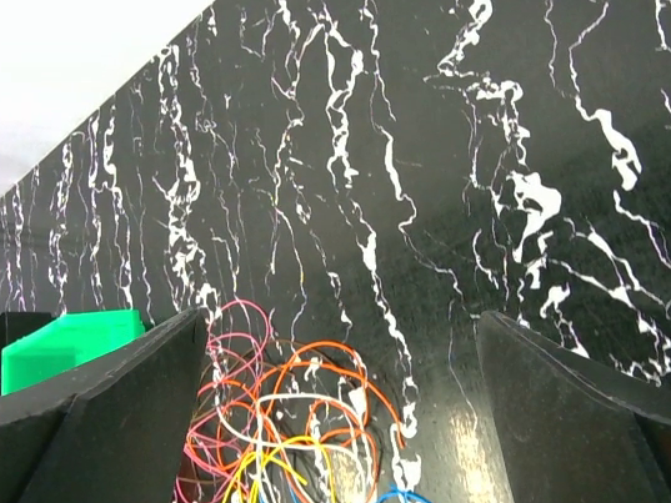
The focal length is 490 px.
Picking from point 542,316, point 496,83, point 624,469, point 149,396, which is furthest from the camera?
point 496,83

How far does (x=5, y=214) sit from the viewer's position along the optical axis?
806mm

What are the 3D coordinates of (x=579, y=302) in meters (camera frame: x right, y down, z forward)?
(0.142, 0.030, 0.281)

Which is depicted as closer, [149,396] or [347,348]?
[149,396]

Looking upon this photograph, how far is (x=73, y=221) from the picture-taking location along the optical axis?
664 mm

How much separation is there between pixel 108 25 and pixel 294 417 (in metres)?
0.47

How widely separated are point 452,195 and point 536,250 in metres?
0.07

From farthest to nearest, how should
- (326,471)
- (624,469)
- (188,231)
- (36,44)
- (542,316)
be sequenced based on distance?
1. (36,44)
2. (188,231)
3. (326,471)
4. (542,316)
5. (624,469)

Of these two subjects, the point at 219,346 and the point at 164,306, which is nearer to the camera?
the point at 219,346

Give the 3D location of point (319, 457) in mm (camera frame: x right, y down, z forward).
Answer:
(-12, 158, 373)

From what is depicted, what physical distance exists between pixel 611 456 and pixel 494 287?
0.809 feet

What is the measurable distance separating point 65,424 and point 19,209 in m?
0.84

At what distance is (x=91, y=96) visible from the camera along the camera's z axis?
647mm

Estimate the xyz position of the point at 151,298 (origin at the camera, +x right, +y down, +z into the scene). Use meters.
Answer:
(-0.198, 0.051, 0.531)

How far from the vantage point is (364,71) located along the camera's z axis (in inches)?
15.79

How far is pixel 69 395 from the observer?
8.3cm

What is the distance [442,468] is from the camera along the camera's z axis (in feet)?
1.03

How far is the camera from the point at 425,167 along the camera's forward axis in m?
0.35

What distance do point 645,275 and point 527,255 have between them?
6.5 cm

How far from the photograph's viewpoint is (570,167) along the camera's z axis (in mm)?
294

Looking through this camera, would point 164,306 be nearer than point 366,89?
No

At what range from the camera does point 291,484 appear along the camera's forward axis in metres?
0.37

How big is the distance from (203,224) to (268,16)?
0.21 m
